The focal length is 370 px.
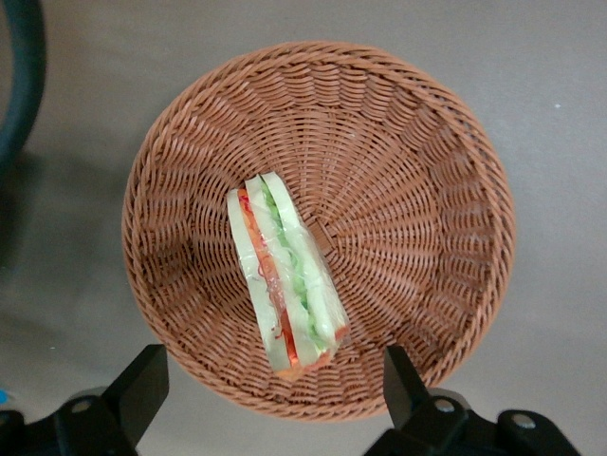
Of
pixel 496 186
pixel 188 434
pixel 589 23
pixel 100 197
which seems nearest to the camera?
pixel 496 186

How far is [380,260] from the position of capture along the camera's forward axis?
30.8cm

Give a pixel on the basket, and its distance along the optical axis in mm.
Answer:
(428,171), 296 mm

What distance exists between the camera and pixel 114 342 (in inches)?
14.49

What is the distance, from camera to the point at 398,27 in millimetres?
288

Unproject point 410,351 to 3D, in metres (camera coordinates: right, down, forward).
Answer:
(0.088, 0.099, 0.309)

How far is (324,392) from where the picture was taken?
31.5 cm

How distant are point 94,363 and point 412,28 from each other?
430 mm

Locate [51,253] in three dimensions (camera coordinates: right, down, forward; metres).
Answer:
(-0.245, 0.019, 0.351)

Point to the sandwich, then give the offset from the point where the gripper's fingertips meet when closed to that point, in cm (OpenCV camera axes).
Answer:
(285,280), offset (-0.1, -2.2, 7.5)

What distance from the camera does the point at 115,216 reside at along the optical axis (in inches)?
13.33

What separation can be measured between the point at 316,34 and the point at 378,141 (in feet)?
0.326

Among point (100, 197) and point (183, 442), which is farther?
point (183, 442)

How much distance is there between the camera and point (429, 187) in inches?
11.74

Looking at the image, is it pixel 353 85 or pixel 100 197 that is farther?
pixel 100 197

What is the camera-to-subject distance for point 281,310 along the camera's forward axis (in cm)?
23.0

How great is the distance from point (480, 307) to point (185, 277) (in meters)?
0.240

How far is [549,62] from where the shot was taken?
28.6cm

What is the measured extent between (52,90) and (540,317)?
1.563ft
